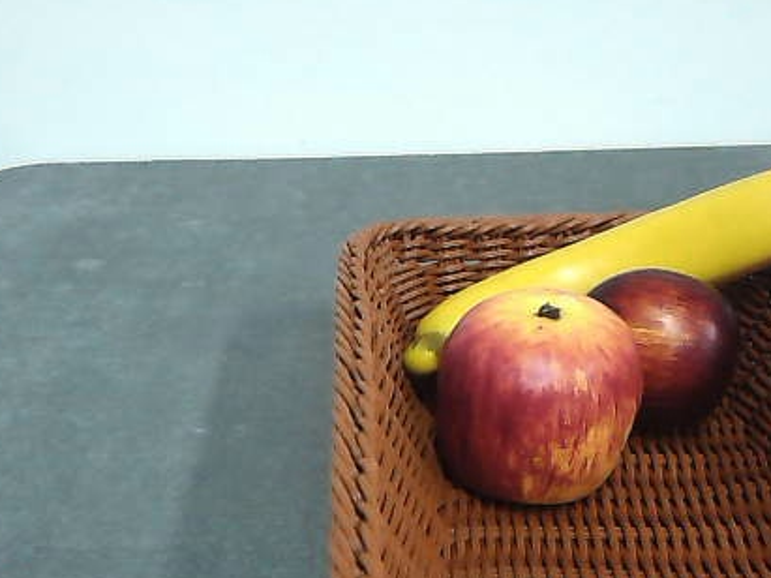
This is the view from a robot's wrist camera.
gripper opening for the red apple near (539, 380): 67mm.
